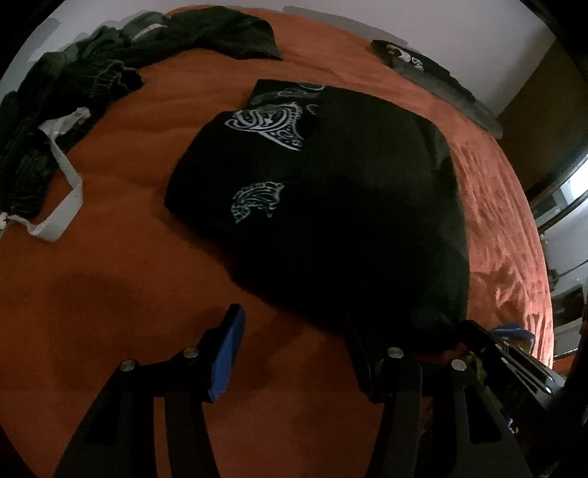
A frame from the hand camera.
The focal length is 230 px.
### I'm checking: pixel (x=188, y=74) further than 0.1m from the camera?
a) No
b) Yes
b)

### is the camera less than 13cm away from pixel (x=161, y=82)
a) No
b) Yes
a)

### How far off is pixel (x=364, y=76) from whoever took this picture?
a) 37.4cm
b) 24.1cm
a)

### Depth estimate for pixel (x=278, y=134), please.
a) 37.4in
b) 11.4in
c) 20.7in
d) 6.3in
d)

